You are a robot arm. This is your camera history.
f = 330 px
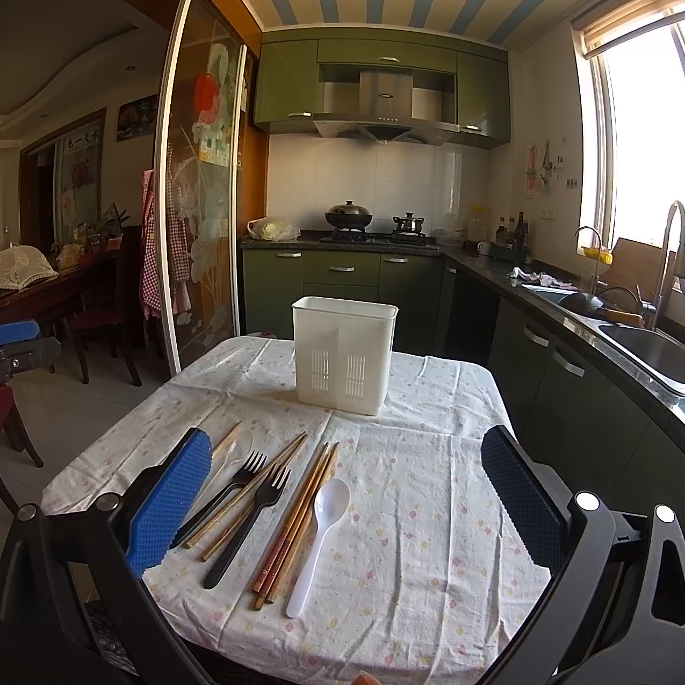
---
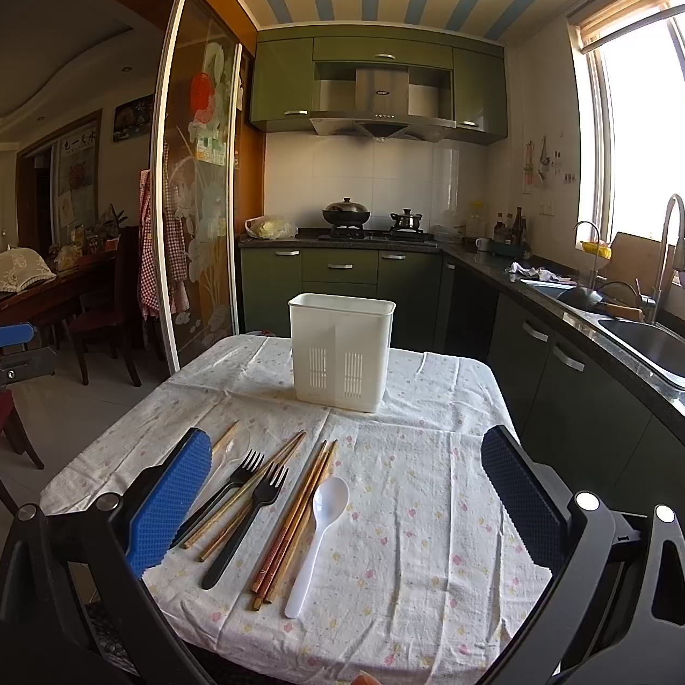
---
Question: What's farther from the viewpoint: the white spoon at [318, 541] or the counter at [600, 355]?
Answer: The counter.

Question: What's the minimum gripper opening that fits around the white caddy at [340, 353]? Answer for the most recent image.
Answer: About 140 mm.

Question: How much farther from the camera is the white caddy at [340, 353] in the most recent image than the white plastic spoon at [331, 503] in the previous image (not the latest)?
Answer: 132 mm.

